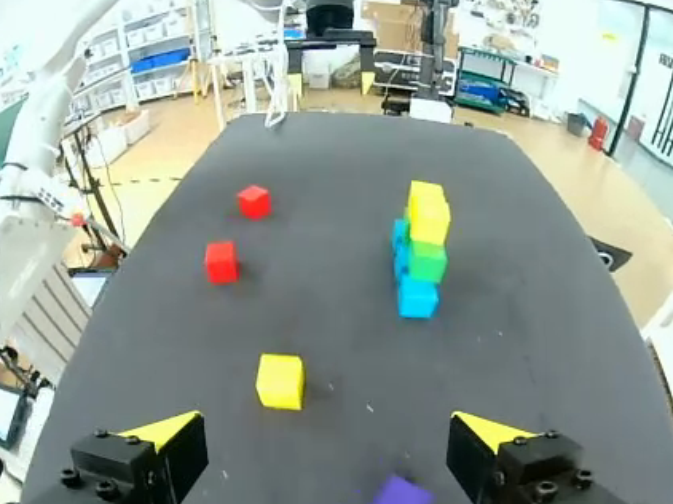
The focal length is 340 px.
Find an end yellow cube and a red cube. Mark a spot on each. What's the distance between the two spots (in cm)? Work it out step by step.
End yellow cube: pixel (281, 374), depth ≈ 24.3 cm
Red cube: pixel (220, 255), depth ≈ 32.9 cm
Offset in the image plane ≈ 12.7 cm
Depth offset = 32.9 - 24.3 = 8.6 cm
Distance = sqrt(offset in the image plane^2 + depth offset^2) = sqrt(12.7^2 + 8.6^2) = 15.3 cm
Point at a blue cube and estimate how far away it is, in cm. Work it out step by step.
Pixel: (418, 295)
Edges: (397, 297), (437, 297)
Size in the image = 437 - 397 = 40 px
True size ≈ 3.7 cm
Distance from the camera = focal length * true size / size in the image = 340 * 3.7 / 40 = 31.4 cm
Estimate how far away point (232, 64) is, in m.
2.828
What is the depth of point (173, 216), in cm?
43.0
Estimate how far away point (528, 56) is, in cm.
289.8
